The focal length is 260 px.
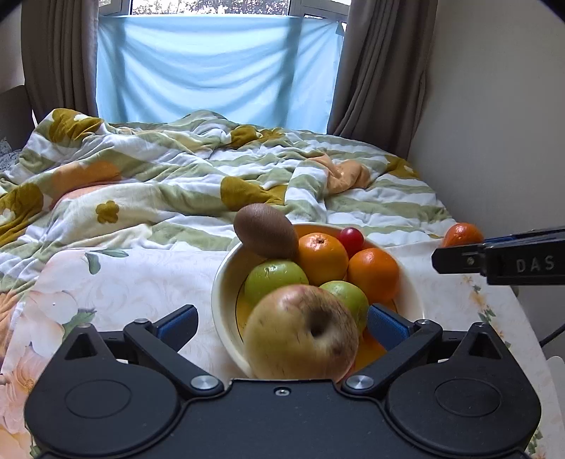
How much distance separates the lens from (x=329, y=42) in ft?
3.456

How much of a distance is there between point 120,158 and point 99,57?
0.875 metres

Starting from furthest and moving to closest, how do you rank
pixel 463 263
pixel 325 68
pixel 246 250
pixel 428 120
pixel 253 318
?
pixel 325 68 > pixel 428 120 > pixel 246 250 > pixel 253 318 > pixel 463 263

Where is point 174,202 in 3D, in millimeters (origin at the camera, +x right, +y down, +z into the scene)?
(-267, -109, 611)

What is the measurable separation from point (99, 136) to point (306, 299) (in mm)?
873

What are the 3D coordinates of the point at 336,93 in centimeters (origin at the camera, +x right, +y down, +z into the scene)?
(27.4, -77.9, 116.2)

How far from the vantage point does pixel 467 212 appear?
86.1cm

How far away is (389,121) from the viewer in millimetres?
1209

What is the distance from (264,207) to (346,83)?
1.206 meters

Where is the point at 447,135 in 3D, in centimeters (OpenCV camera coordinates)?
(72.5, -48.9, 92.1)

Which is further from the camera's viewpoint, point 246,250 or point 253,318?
point 246,250

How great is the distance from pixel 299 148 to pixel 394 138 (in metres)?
0.656

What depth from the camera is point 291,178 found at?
2.378 ft

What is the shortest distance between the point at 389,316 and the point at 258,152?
89.5cm

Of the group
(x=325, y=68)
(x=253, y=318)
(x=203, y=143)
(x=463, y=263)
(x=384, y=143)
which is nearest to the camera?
(x=463, y=263)

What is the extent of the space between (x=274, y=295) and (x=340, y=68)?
1.310 m

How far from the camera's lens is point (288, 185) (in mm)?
692

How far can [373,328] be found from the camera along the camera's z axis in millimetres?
130

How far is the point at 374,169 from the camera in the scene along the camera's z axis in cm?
90.9

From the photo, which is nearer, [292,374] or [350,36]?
[292,374]

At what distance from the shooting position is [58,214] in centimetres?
50.8

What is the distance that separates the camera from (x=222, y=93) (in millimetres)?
1184

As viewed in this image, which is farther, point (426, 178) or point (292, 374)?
point (426, 178)
